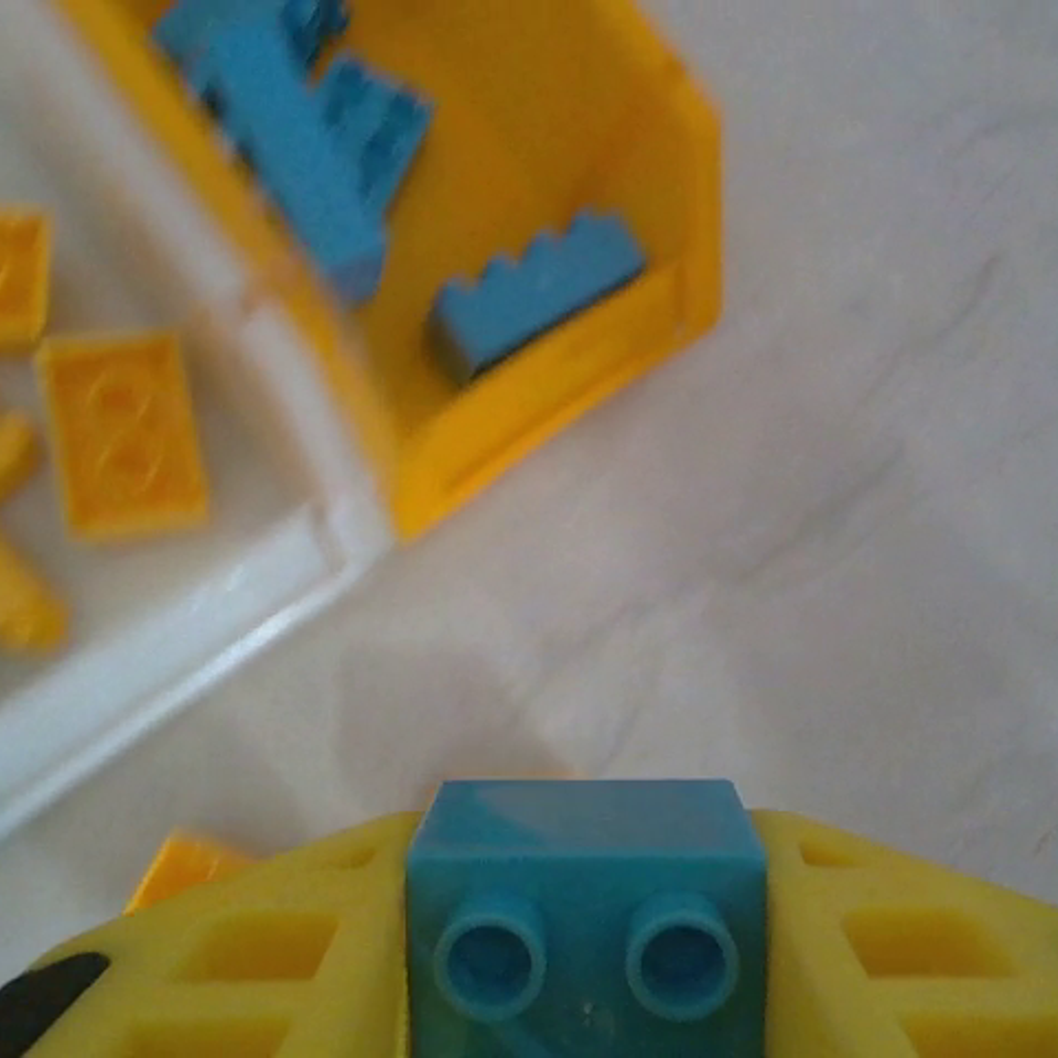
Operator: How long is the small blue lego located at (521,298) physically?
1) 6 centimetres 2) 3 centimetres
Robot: 1
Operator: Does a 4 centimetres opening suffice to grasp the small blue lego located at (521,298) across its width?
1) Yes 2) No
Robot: 1
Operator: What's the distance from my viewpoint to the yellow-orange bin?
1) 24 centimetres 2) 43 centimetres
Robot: 1
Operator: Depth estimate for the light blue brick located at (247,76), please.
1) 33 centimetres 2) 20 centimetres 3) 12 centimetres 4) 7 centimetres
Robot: 2
